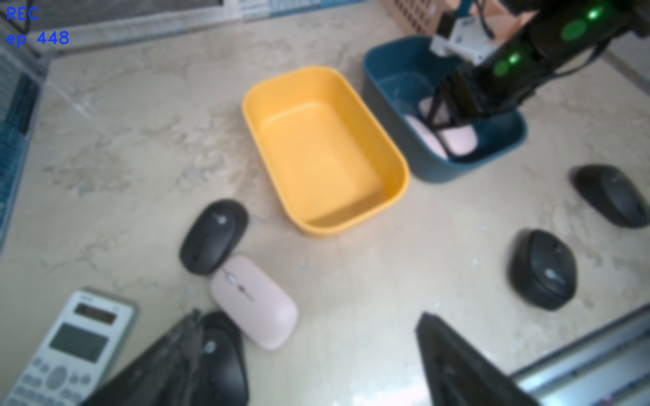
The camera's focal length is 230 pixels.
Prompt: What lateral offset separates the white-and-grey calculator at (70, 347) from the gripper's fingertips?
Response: About 25.7 cm to the left, I think.

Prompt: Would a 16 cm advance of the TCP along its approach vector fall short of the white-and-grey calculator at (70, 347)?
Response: No

